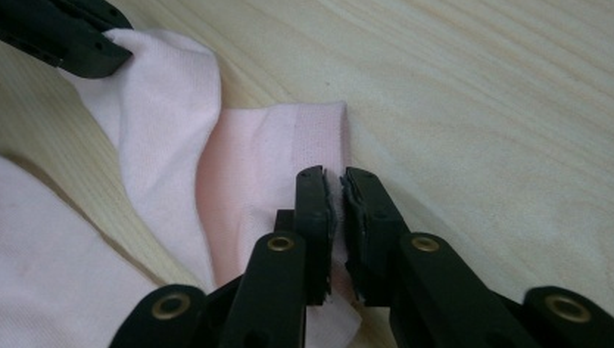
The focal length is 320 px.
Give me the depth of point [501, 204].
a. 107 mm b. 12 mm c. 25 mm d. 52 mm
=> a. 107 mm
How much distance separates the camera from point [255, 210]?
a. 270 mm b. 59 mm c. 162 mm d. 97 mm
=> d. 97 mm
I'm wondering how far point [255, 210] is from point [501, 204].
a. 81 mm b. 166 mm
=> a. 81 mm
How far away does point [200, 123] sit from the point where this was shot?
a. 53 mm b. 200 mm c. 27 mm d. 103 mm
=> d. 103 mm
